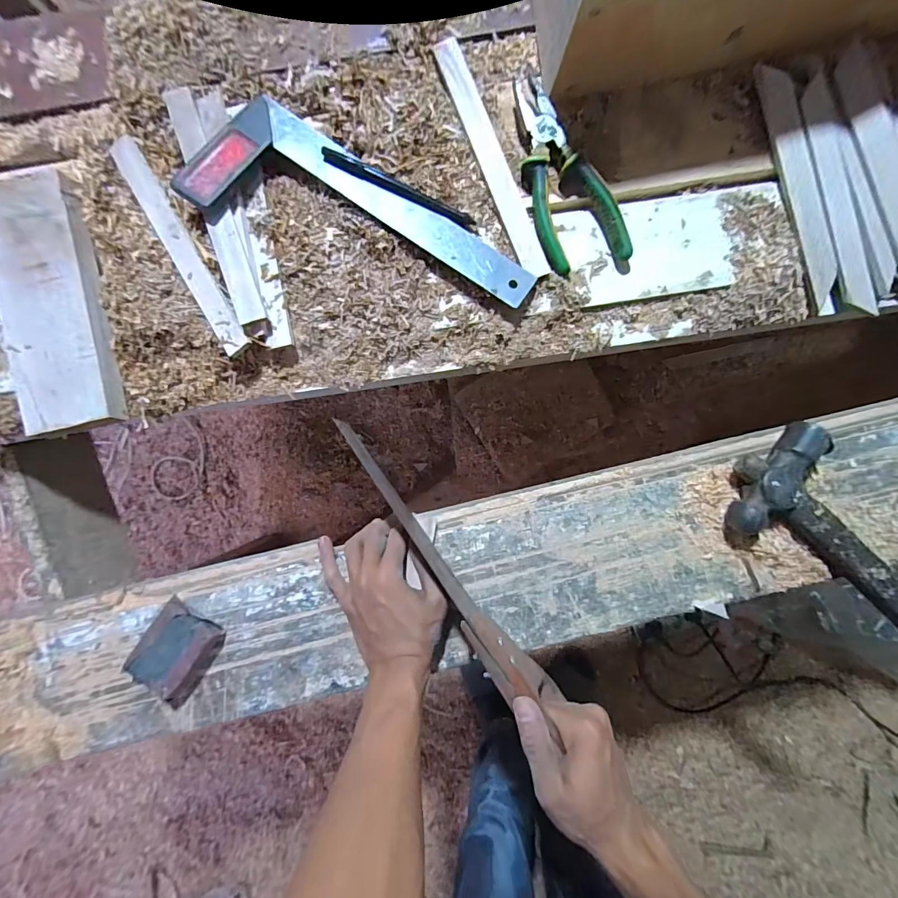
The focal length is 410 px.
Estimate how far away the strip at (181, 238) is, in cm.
37.2
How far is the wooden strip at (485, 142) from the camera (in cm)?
37.3
